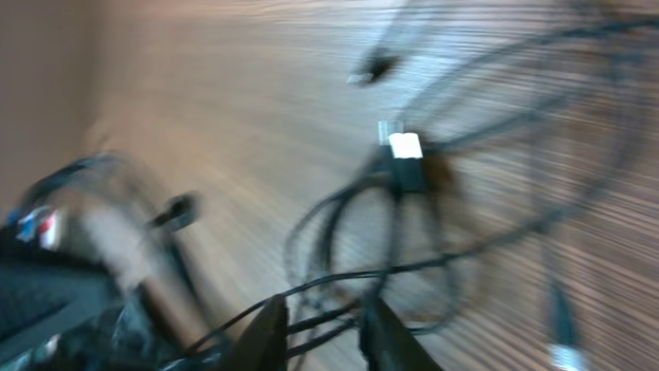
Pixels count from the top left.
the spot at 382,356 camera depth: 69 mm
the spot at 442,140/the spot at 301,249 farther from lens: the spot at 301,249
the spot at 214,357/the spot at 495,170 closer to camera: the spot at 495,170
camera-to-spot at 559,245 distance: 140 mm
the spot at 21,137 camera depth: 639 mm
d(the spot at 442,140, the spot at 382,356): 128 mm
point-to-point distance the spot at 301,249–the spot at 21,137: 696 mm
